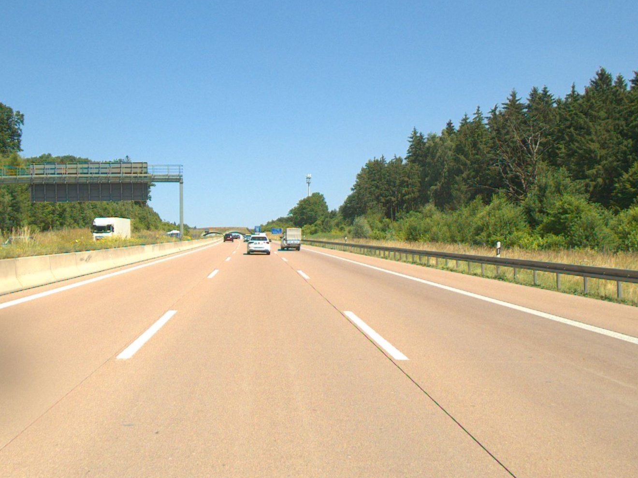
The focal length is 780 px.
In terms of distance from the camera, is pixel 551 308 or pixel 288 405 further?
pixel 551 308

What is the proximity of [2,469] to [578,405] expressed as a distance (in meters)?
4.92

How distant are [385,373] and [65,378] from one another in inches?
138

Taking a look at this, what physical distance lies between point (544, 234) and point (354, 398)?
70.8m

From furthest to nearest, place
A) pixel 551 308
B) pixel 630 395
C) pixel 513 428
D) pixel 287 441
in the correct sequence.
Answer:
pixel 551 308, pixel 630 395, pixel 513 428, pixel 287 441

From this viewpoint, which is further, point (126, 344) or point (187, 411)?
point (126, 344)

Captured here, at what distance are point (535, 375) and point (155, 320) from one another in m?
7.21

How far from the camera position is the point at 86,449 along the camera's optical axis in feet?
18.1

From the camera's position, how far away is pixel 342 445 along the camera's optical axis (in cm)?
578

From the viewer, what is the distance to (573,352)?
10537mm

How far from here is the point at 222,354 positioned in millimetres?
10005

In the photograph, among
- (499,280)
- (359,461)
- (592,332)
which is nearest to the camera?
(359,461)

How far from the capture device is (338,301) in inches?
713

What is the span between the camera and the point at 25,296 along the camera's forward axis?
731 inches

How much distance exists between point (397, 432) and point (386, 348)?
14.7ft

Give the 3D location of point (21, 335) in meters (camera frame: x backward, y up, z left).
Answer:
(-11.58, -1.39, 4.49)

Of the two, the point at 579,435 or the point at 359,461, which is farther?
the point at 579,435

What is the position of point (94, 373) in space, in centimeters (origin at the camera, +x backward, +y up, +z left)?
(-844, -141, 246)

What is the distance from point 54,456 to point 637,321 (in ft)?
38.9

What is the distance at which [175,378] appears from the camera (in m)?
8.31

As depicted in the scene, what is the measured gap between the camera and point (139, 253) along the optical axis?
42737mm

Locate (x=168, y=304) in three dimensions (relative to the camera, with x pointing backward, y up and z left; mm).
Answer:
(-16663, -1356, 3230)

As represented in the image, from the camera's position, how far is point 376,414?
680 centimetres
